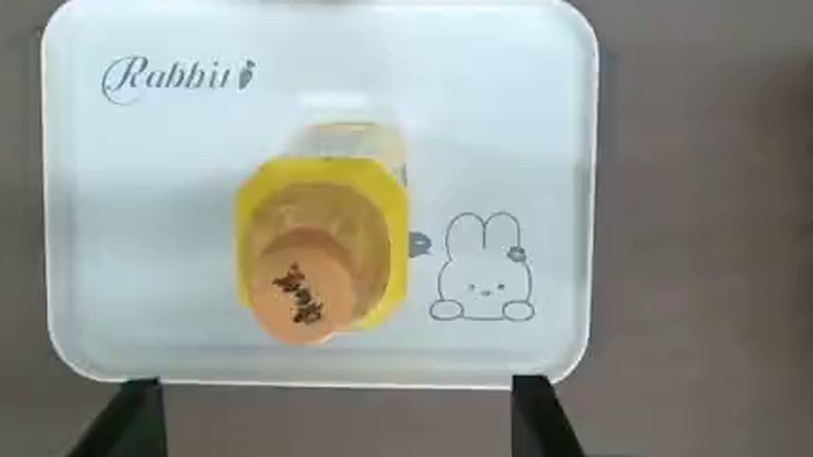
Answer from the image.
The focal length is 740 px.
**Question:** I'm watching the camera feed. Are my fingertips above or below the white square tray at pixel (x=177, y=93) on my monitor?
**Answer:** below

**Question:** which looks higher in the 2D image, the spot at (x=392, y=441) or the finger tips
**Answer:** the finger tips

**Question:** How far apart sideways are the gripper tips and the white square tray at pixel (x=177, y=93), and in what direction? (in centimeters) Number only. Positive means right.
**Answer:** -10.8

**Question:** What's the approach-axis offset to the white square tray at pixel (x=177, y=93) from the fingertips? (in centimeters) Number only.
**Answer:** 26.4

